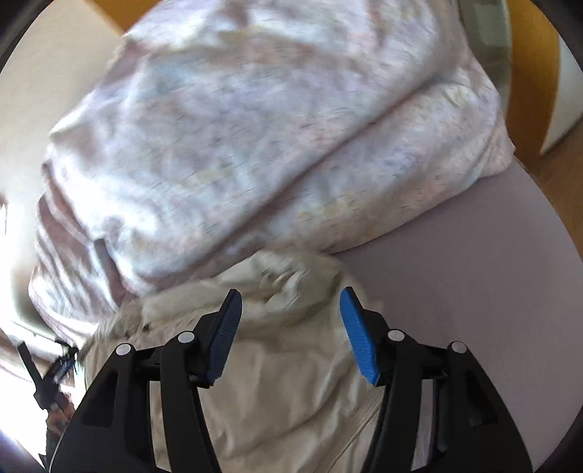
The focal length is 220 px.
Give me the range from the camera to the spot at (310, 98).
Answer:
Looks like 6.3 inches.
Give me the range from the camera to the spot at (148, 109).
Answer:
Looks like 6.0 inches.
Give me the range from the camera to the spot at (253, 159).
Answer:
Looks like 7.1 inches.
Give me the range from the camera to the spot at (440, 321).
Answer:
Looks like 7.2 inches.
Give me the range from the camera to the spot at (198, 175).
Answer:
Looks like 7.3 inches.
